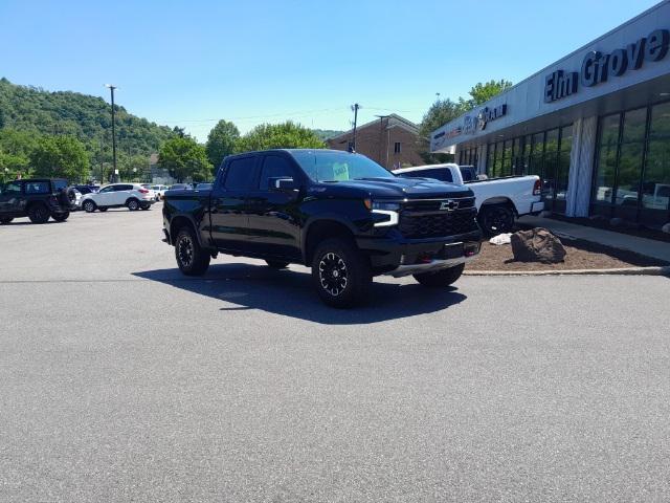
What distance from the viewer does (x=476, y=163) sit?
37.0m

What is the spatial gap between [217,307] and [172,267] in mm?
3977

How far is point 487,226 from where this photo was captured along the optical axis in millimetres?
13945

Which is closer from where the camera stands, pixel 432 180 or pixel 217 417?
pixel 217 417

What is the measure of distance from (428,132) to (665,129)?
4599 cm

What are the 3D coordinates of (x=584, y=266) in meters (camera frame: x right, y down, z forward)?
(4.38, 0.27, 9.48)

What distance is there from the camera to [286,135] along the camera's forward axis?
72750mm

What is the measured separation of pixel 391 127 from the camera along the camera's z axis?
70625 millimetres

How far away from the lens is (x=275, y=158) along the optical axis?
26.2ft

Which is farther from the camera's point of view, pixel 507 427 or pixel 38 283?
pixel 38 283

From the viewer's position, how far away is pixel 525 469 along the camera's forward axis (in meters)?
3.01

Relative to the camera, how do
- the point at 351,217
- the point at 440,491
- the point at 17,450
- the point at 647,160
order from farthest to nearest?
the point at 647,160 > the point at 351,217 > the point at 17,450 > the point at 440,491

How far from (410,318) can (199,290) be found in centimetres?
348

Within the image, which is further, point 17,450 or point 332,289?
point 332,289

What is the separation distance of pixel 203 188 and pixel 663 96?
12.6 metres

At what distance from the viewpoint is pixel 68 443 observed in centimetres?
340

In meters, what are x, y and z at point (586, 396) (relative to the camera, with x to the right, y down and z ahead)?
(1.89, 1.09, 4.05)

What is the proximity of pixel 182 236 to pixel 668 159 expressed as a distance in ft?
41.9

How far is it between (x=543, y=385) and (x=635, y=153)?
14298 millimetres

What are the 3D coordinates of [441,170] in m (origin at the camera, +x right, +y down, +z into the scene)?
(2.64, -2.02, 13.42)

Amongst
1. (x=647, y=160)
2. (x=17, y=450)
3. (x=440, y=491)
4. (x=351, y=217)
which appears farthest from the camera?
(x=647, y=160)

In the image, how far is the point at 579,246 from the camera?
11.6 metres

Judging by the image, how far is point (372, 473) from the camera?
9.84ft
